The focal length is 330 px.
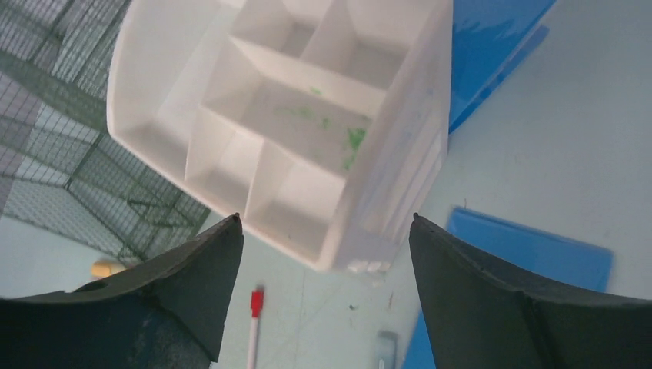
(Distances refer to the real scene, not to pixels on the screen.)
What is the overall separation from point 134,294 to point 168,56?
275mm

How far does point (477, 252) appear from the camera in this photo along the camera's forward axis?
0.330ft

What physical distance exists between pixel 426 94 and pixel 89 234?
2.026 ft

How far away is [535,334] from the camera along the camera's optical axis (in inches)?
2.34

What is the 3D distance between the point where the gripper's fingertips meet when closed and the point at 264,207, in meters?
0.088

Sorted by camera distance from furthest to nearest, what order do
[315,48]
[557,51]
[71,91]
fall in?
1. [71,91]
2. [557,51]
3. [315,48]

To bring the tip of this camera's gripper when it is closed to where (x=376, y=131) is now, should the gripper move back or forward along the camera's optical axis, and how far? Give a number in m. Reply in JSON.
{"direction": "forward", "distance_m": 0.029}

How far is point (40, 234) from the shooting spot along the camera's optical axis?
61.1cm

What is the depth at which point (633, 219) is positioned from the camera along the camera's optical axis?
13.45 inches

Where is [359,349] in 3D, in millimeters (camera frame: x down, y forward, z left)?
(197, 394, -37)

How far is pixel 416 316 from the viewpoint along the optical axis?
1.258 feet

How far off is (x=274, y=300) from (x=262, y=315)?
0.027 meters

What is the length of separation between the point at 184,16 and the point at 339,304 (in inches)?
13.78

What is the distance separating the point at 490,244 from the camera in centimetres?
37.3

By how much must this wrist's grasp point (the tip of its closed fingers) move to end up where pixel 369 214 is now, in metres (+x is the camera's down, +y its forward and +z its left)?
(0.003, 0.072, -0.029)

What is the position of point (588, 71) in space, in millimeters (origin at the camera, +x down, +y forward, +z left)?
(-135, 390, -309)

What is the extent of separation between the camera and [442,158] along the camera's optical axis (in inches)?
15.45

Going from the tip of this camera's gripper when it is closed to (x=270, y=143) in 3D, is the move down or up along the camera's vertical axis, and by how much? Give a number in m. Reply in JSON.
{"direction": "up", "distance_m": 0.043}

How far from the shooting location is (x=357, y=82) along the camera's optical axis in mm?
190

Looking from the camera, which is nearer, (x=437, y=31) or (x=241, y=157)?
(x=437, y=31)

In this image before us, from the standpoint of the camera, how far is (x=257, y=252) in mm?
465

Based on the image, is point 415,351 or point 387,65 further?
point 415,351

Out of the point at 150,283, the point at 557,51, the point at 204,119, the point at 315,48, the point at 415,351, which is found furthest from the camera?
the point at 557,51

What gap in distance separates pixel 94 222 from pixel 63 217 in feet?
0.274

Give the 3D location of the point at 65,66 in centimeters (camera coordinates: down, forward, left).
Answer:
(-25.0, 69.5, 55.7)

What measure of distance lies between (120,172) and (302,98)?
493 mm

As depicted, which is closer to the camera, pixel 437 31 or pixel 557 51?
pixel 437 31
